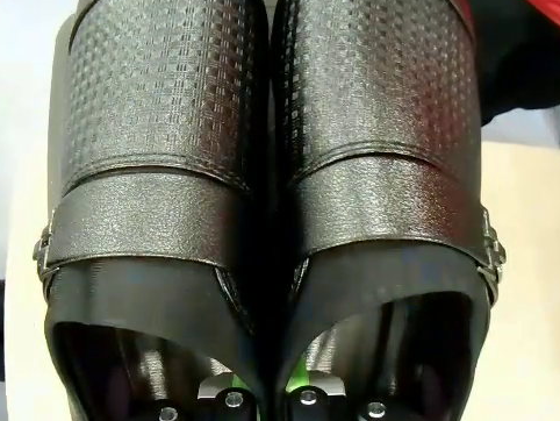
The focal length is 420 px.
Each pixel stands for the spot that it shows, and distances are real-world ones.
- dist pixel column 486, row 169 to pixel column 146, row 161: 11 in
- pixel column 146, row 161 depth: 4 in
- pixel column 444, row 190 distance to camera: 4 in
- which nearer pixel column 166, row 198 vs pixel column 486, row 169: pixel column 166, row 198
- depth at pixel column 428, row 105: 5 in
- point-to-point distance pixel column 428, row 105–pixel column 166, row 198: 3 in
